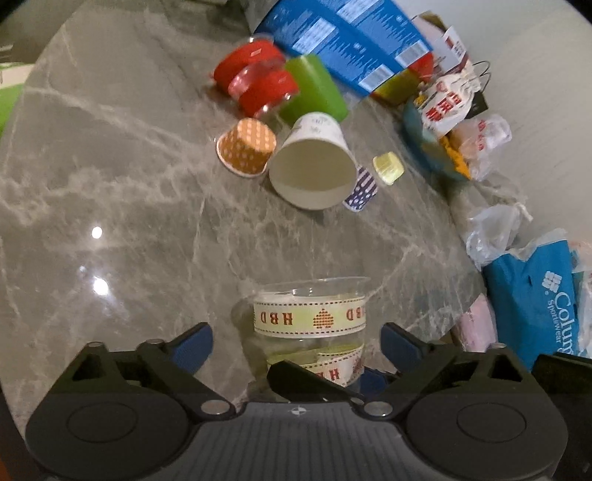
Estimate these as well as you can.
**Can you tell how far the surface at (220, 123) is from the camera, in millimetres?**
221

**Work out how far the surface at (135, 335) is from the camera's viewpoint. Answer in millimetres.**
128

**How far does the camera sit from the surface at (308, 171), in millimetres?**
211

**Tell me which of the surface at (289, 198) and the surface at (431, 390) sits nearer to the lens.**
surface at (431, 390)

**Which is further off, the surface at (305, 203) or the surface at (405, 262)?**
surface at (405, 262)

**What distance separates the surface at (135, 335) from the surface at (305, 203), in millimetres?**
171

